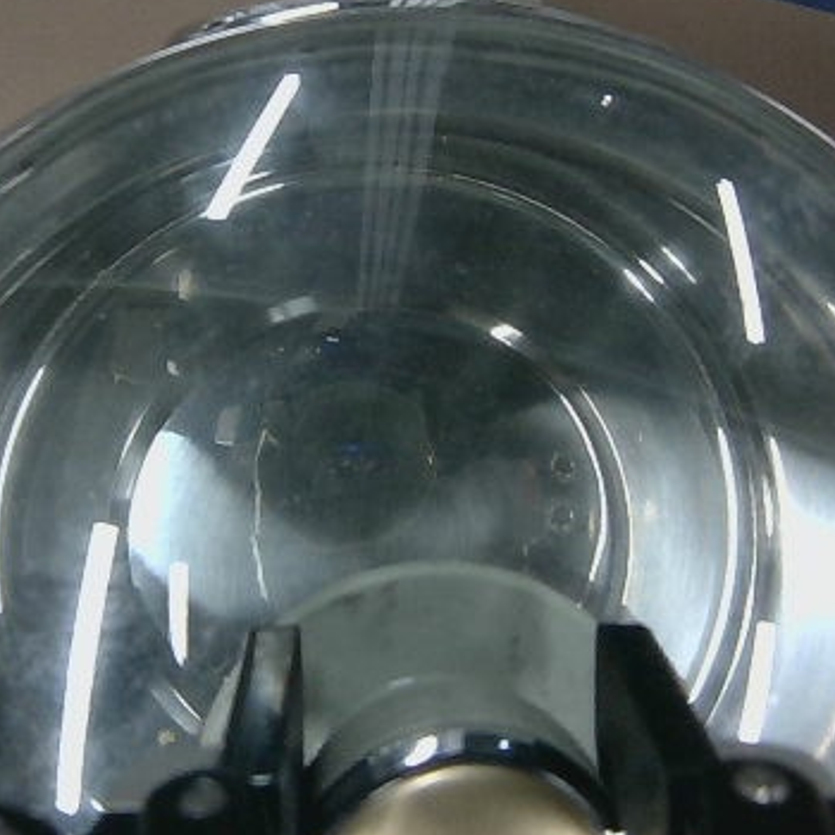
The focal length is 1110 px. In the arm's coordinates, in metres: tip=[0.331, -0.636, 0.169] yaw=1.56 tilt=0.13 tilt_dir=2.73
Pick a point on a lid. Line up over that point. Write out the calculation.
Lid: at (378, 277)
Going straight down, the gripper lands at: (446, 688)
Error right in the picture ≈ -0.006 m
Error up in the picture ≈ 0.060 m
Picture right, in the arm's axes = (cos(yaw), sin(yaw)) = (cos(1.56), sin(1.56)) = (0.011, 1.000)
Picture up, in the arm's axes = (-sin(yaw), cos(yaw)) = (-1.000, 0.011)
Move = error right × picture right + error up × picture up = -0.006 × (0.011, 1.000) + 0.060 × (-1.000, 0.011) = (-0.060, -0.005) m
Target = tip + move = (0.331, -0.636) + (-0.060, -0.005) = (0.271, -0.641) m
Distance to move = √((-0.060)² + (-0.005)²) = 0.060 m
Lined up already (within 0.02 m)? 0.060 ≥ 0.02, so no
